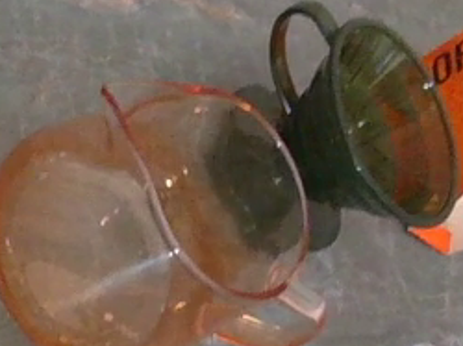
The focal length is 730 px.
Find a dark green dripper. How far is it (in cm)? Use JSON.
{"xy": [373, 117], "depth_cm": 38.7}
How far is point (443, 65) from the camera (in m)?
0.498
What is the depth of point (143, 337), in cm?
26.8
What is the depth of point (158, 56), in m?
0.362
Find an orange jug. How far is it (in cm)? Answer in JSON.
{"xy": [112, 247], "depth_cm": 26.8}
